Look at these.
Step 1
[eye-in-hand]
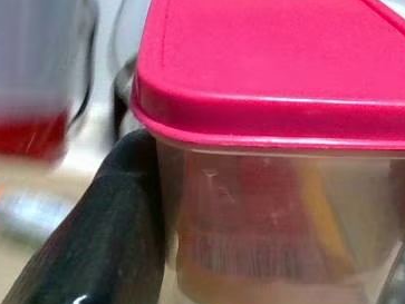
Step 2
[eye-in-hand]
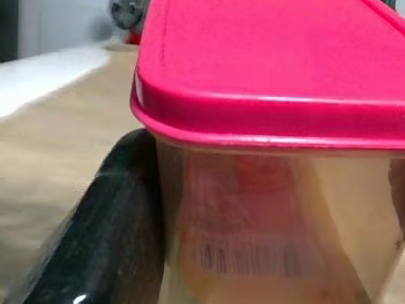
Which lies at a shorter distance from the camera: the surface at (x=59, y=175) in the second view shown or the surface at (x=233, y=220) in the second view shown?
the surface at (x=233, y=220) in the second view shown

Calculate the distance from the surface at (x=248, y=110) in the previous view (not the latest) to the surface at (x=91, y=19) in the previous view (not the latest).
549 mm

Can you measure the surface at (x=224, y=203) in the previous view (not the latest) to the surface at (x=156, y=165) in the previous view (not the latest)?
14 mm

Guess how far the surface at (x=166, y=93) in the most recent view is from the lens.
66 mm

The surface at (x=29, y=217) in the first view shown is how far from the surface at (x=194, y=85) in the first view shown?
249 mm

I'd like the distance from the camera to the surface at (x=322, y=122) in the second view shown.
67 mm

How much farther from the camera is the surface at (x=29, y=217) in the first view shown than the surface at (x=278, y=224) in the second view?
201 mm

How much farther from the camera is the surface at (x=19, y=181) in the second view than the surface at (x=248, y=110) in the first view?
178 mm

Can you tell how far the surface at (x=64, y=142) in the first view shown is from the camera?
496 mm

